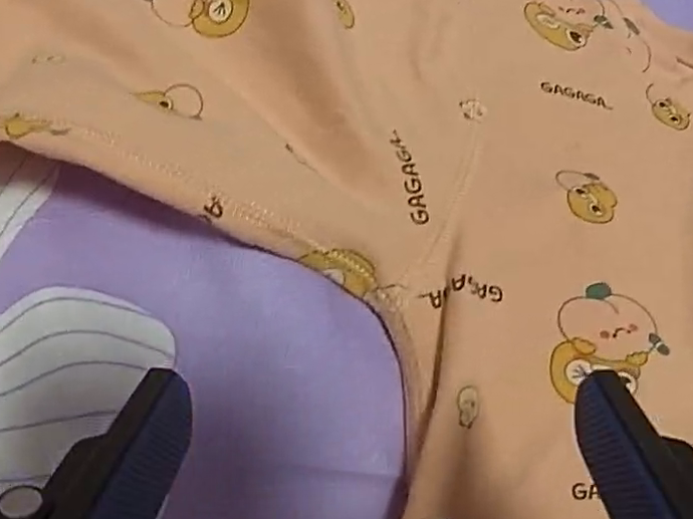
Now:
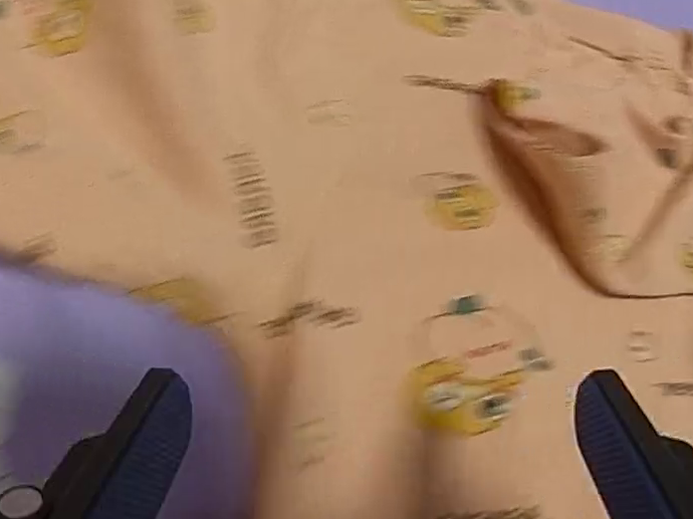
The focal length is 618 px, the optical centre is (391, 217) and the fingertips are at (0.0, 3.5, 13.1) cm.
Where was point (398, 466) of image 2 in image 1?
[539, 434]
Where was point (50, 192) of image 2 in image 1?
[216, 160]
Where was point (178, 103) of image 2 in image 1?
[337, 89]
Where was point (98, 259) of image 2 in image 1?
[268, 225]
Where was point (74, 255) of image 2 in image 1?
[243, 220]
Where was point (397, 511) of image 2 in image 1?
[537, 477]
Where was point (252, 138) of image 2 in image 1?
[400, 127]
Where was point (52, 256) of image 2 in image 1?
[220, 220]
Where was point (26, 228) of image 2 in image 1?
[195, 191]
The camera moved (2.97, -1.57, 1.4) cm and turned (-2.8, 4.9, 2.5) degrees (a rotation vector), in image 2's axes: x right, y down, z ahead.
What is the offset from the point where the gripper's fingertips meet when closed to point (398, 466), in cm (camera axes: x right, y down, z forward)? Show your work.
In image 1: (539, 434)
Lens distortion: too large to triangulate
Depth ≈ 16.2 cm
Right of the camera ≈ 0.2 cm
Down from the camera ≈ 6.9 cm
From the fingertips = (right, down, depth) - fingertips = (0.2, 6.9, 16.2) - (0.0, 3.5, 13.1) = (0.2, 3.4, 3.1) cm
Would closing now pinch that exact spot? no
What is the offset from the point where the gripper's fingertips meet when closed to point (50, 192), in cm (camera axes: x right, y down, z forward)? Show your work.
In image 1: (216, 160)
Lens distortion: too large to triangulate
Depth ≈ 15.0 cm
Right of the camera ≈ -9.3 cm
Down from the camera ≈ -0.7 cm
From the fingertips = (right, down, depth) - fingertips = (-9.3, -0.7, 15.0) - (0.0, 3.5, 13.1) = (-9.3, -4.2, 1.9) cm
Would closing now pinch that exact spot? no
